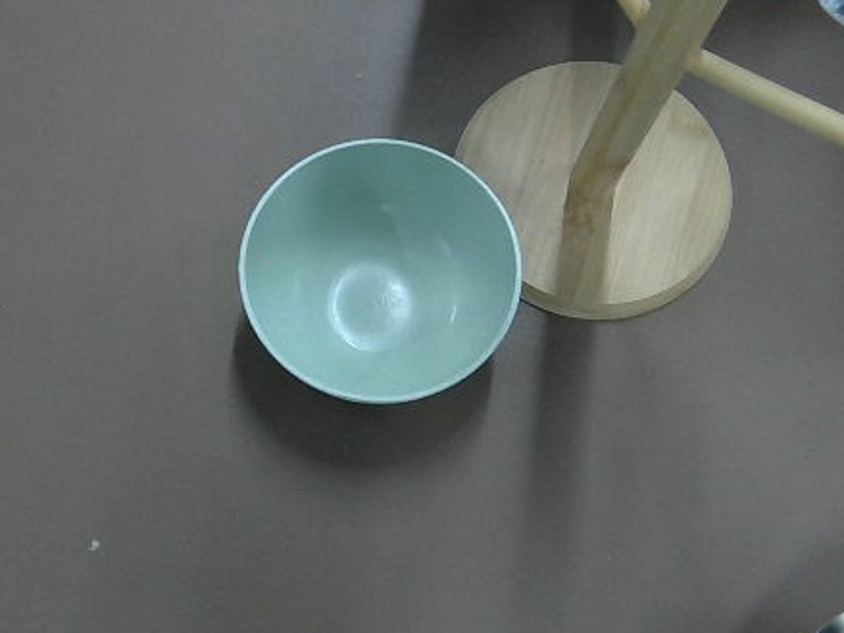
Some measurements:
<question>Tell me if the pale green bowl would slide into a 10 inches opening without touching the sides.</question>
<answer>Yep.</answer>
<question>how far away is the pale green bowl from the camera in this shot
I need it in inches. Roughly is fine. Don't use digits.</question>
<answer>Nineteen inches.</answer>
